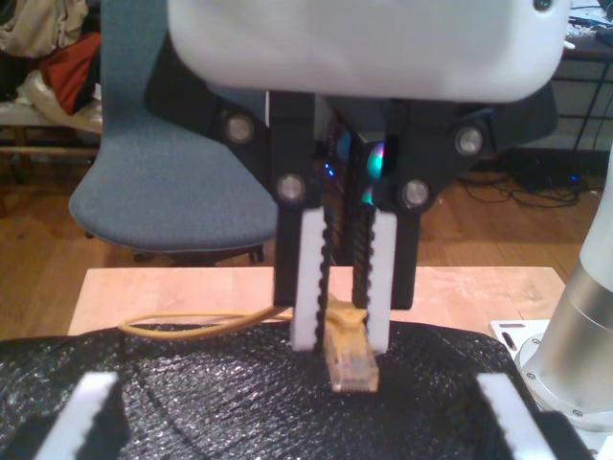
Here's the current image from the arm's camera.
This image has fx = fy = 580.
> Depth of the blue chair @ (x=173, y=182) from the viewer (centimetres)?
Approx. 132 centimetres
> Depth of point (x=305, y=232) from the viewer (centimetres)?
Approx. 16 centimetres
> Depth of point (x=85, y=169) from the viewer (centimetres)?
Approx. 220 centimetres
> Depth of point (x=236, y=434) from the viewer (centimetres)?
Approx. 43 centimetres
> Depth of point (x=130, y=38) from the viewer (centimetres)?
Approx. 127 centimetres
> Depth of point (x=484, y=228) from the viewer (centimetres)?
Approx. 205 centimetres
